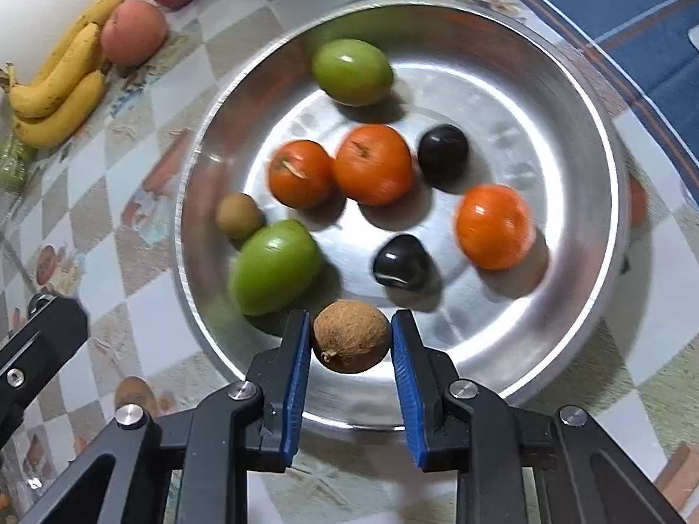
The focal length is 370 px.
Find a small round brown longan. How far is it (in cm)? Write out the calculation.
Pixel: (353, 332)
Edge pixels: (351, 299), (351, 373)
Size in pixels = 373 − 299 = 74 px
Physical size ≈ 2.4 cm
Distance = focal length × physical size ÷ size in pixels = 370 × 2.4 ÷ 74 = 12.0 cm
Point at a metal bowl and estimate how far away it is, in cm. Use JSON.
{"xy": [470, 67], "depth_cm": 19.2}
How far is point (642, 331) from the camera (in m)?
0.131
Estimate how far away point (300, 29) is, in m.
0.206
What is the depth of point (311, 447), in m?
0.168
